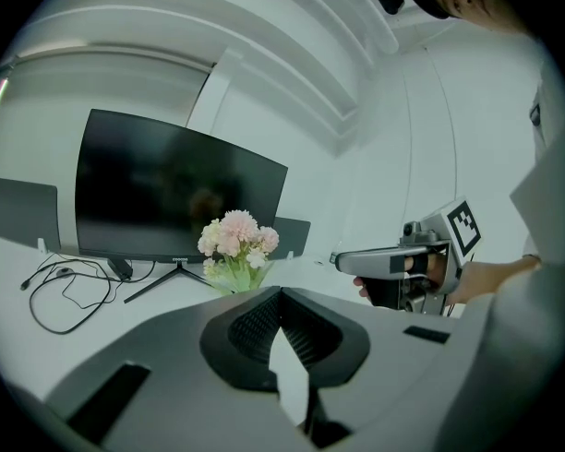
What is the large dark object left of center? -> It is a black computer monitor.
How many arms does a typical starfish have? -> Five arms
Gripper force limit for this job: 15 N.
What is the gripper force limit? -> The gripper force limit is 15 N.
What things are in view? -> A monitor, a bunch of pink and white flowers, black cables, a white table, and a hand-held gripper with a square marker.
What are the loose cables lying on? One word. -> Table
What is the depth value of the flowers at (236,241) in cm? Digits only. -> 21.1
